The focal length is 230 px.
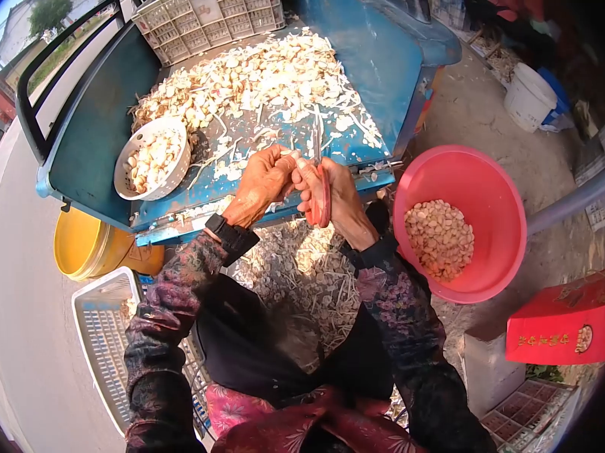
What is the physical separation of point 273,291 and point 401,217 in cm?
46.8

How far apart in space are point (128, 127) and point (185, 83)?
20.0cm

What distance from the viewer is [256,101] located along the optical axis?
0.490m

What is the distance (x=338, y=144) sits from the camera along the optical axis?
1.474ft

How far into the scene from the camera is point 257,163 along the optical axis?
29.7cm

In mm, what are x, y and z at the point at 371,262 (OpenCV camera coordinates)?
(87, 46, 285)

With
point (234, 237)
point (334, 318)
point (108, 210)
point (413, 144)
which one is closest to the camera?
point (234, 237)

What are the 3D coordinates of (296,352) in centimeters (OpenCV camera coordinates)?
(-1.2, 38.3, 63.4)

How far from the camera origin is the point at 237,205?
28.4 centimetres

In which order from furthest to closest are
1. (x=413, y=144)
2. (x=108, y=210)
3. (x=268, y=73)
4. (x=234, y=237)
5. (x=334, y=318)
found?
(x=413, y=144)
(x=334, y=318)
(x=268, y=73)
(x=108, y=210)
(x=234, y=237)

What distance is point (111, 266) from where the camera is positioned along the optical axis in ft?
1.693

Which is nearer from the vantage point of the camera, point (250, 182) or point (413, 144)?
point (250, 182)

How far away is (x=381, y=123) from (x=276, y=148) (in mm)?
265

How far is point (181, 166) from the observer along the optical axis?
1.359ft

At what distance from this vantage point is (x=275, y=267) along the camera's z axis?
0.759 metres

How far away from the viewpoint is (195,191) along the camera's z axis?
445mm

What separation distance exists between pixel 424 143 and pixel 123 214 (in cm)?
102.1

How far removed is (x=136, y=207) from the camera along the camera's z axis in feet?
1.497

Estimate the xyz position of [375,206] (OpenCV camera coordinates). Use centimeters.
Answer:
(24.8, -6.5, 75.8)

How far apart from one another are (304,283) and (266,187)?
0.511 metres

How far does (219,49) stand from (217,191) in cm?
61.4

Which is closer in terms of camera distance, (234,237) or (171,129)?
(234,237)

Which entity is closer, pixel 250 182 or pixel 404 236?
pixel 250 182
